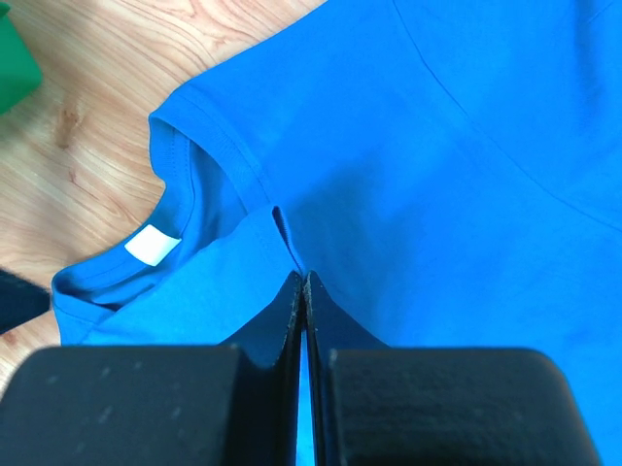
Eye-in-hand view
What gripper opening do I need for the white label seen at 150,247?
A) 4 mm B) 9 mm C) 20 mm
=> C)
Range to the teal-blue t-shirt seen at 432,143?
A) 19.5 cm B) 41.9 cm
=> A)
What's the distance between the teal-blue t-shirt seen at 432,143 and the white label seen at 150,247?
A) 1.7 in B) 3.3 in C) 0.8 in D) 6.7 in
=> D)
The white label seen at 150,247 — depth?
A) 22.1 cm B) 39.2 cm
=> A)
